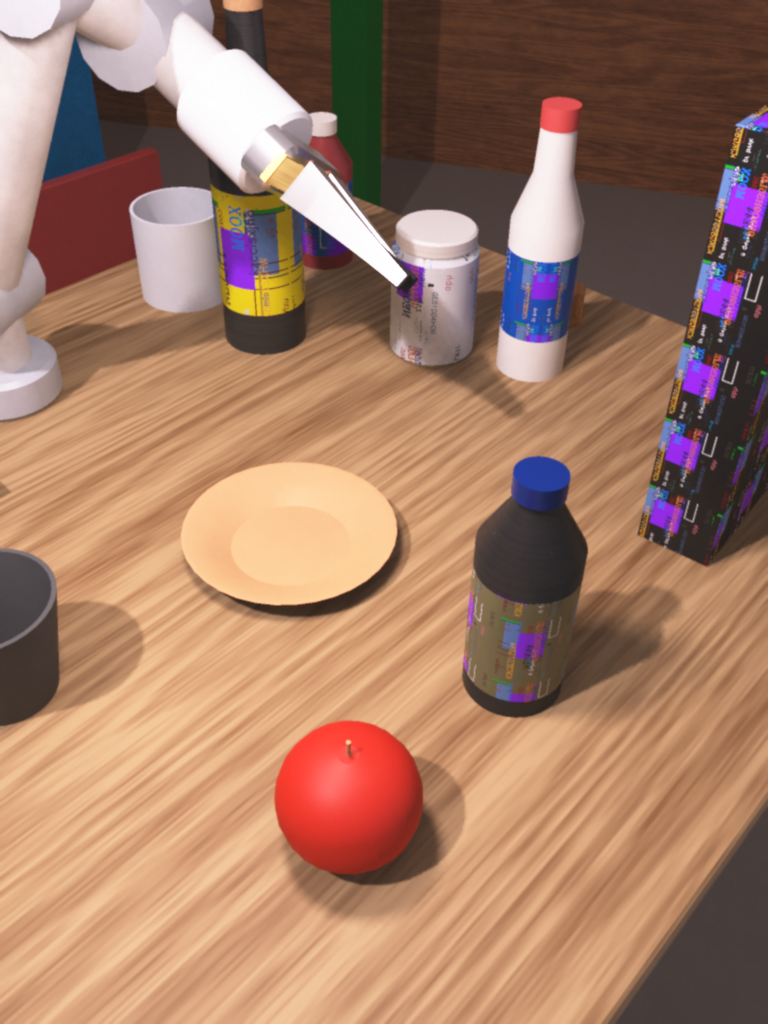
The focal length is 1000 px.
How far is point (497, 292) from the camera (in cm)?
101.6
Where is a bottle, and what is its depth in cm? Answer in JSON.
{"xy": [543, 253], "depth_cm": 81.1}
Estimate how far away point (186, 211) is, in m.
1.00
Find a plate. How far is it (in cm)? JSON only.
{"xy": [289, 533], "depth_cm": 72.7}
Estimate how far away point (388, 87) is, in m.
3.60
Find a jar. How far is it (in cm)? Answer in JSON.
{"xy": [439, 290], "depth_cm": 85.0}
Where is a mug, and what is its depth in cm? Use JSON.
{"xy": [177, 249], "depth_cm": 93.3}
